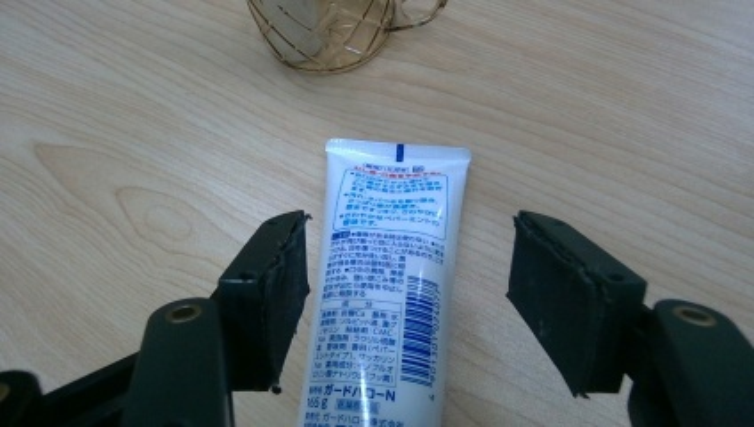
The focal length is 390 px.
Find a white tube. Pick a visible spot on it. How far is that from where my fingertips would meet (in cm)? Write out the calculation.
Where the fingertips would meet: at (406, 235), depth ≈ 11.2 cm
White tube: at (386, 274), depth ≈ 12.4 cm
Ahead = object depth - fingertip depth = 12.4 - 11.2 = 1.2 cm
Right of the fingertips ≈ -0.5 cm
Down from the fingertips ≈ 1.3 cm
Total distance = sqrt(ahead^2 + right^2 + down^2) = sqrt(1.2^2 + (-0.5)^2 + 1.3^2) = 1.8 cm
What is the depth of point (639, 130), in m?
0.17
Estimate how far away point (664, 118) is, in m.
0.17
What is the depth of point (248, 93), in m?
0.20
